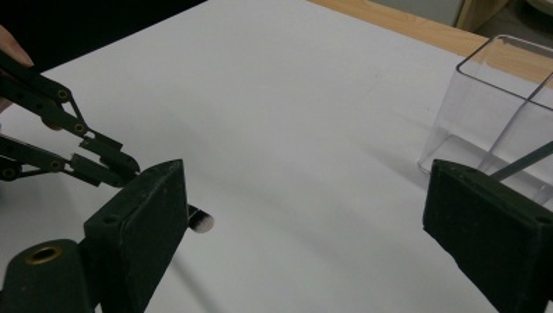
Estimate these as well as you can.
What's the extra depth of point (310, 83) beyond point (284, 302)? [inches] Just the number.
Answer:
6.0
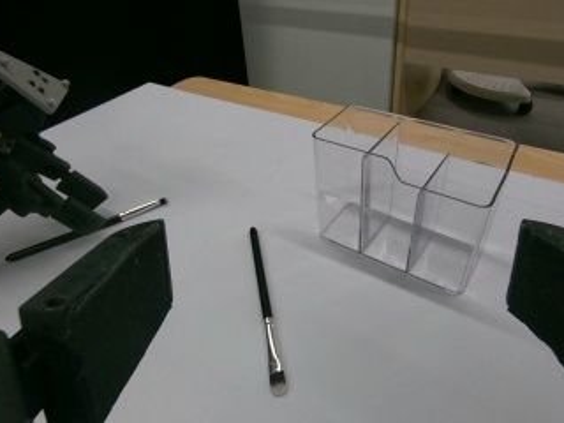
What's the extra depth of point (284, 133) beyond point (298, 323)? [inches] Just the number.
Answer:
8.6
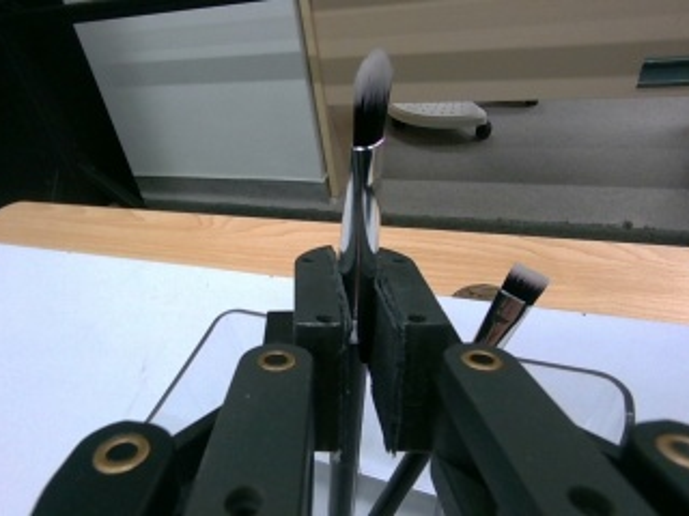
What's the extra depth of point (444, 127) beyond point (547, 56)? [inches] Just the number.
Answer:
22.7
